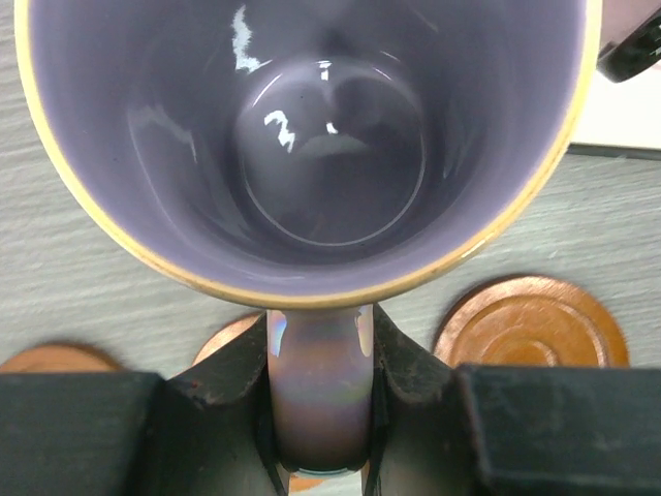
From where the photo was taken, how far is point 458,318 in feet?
0.83

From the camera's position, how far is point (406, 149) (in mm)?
159

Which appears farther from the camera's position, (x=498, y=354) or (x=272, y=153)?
(x=498, y=354)

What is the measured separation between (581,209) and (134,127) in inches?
9.53

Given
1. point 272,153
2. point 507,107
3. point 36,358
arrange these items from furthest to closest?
1. point 36,358
2. point 272,153
3. point 507,107

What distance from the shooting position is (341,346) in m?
0.08

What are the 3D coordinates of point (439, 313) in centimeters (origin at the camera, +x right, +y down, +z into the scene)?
(6.4, 3.9, 26.2)

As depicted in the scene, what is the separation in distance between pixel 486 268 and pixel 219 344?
0.16m

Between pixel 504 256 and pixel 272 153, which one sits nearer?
pixel 272 153

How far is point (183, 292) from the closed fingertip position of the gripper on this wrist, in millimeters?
152

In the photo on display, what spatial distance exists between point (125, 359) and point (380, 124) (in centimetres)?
22.0

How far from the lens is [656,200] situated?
0.25m

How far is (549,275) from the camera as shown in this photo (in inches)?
10.08

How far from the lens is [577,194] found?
25.1 cm

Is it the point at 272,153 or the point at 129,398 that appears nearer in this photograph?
the point at 129,398

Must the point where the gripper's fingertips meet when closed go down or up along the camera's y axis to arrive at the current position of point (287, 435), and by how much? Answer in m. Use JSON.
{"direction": "down", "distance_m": 0.018}

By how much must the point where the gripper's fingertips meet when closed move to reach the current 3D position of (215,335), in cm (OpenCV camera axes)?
(-6.6, 3.3, 11.5)

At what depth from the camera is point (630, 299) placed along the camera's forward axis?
253 millimetres

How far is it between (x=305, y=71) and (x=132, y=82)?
0.08 m

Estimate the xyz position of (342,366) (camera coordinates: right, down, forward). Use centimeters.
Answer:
(0.2, 2.2, 8.4)

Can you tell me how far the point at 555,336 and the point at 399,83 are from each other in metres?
0.18

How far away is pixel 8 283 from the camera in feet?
0.92

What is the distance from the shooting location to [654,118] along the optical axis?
24.1 centimetres

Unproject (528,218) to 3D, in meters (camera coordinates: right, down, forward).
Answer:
(0.113, -0.017, 0.255)

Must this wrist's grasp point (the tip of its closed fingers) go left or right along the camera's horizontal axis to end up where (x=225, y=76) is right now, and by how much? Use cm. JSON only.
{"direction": "left", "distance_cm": 3.0}

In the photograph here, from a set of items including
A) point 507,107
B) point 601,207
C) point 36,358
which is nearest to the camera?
point 507,107

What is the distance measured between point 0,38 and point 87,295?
0.16 metres
